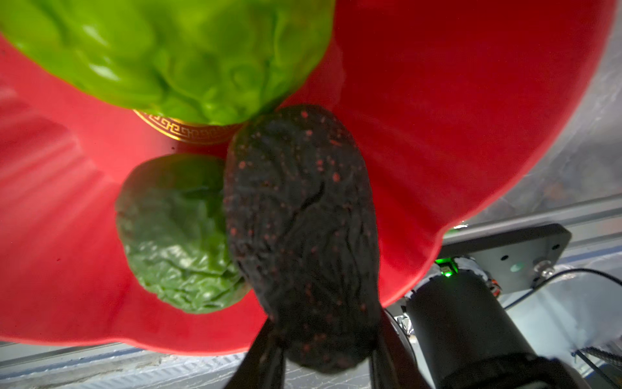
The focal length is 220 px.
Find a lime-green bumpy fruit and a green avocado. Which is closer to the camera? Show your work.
Lime-green bumpy fruit: at (175, 53), depth ≈ 4.7 cm
Green avocado: at (175, 236), depth ≈ 7.5 cm
Compare the depths: 4.7 < 7.5
Answer: lime-green bumpy fruit
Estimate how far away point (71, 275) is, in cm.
10.9
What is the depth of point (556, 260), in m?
0.18
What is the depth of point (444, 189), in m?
0.09
